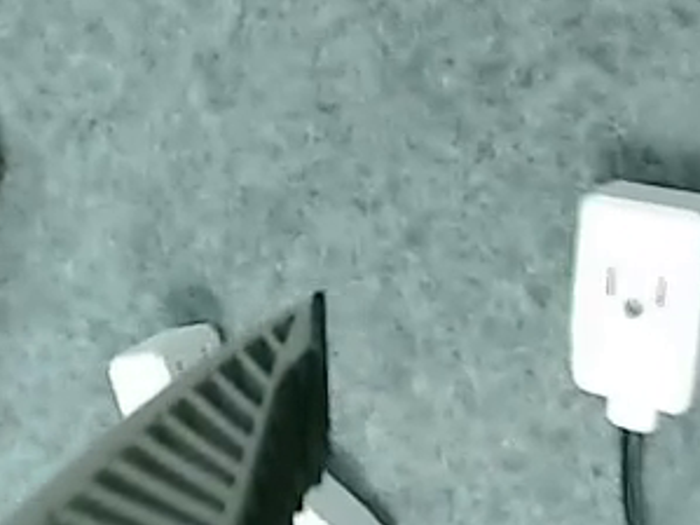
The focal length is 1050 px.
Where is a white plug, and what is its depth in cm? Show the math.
Pixel: (644, 240)
Edges: (626, 428), (655, 186)
Size in pixels = sqrt((655 - 626)**2 + (428 - 186)**2) = 244 px
Actual size ~ 5.9 cm
Distance = focal length * actual size / size in pixels = 1050 * 5.9 / 244 = 25.4 cm
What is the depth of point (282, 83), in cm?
30.7
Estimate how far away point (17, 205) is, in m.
0.365
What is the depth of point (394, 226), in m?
0.296
